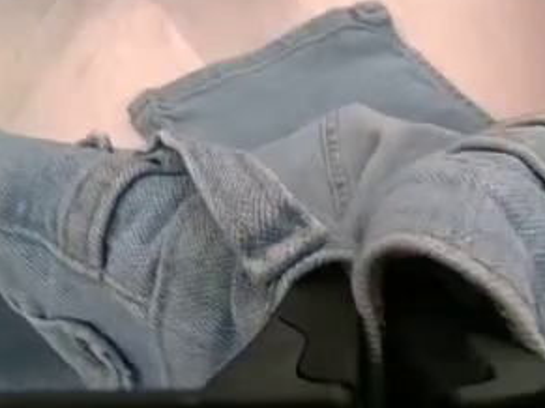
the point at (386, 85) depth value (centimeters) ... 43.5
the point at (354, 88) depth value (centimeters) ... 43.5
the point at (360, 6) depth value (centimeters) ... 47.5
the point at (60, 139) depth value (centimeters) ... 42.9
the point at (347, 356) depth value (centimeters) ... 6.5
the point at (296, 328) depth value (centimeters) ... 7.1
